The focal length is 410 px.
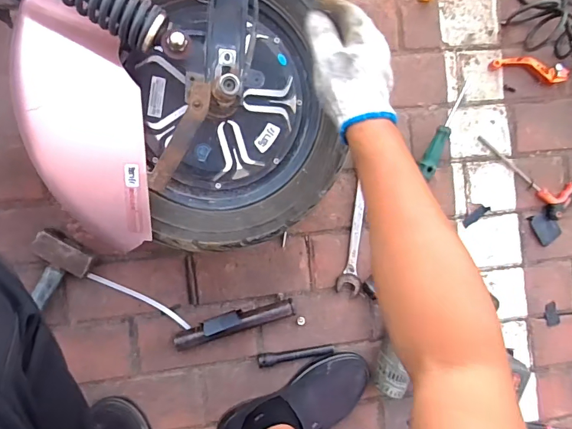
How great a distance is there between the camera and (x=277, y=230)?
0.536 m

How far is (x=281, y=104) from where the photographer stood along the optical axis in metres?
0.510

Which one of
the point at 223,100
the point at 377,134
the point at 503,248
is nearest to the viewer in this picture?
the point at 377,134

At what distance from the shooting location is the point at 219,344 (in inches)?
26.93

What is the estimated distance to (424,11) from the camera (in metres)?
0.723

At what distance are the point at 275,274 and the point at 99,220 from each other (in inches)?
12.60

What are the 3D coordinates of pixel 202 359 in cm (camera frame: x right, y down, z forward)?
(-13.9, 24.0, 68.0)

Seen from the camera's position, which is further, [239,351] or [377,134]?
[239,351]

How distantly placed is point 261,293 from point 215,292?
7.7cm

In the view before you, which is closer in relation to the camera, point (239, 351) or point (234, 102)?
point (234, 102)

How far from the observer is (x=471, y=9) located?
734 millimetres

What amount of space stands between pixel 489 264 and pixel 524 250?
76mm

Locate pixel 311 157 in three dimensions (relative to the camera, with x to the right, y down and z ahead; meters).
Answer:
(0.034, -0.076, 0.543)

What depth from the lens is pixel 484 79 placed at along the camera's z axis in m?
0.740

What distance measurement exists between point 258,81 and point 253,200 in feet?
0.506

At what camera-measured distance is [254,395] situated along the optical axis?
683 mm

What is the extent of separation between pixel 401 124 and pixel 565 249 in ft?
1.300

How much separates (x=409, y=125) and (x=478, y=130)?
0.434 feet

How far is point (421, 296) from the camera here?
0.350 metres

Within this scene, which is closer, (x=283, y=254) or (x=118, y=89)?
(x=118, y=89)

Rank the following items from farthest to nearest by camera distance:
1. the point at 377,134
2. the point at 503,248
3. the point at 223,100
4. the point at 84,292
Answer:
1. the point at 503,248
2. the point at 84,292
3. the point at 223,100
4. the point at 377,134

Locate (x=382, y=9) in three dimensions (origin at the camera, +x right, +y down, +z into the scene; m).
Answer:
(0.166, -0.355, 0.704)

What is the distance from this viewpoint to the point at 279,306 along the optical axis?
2.184 ft
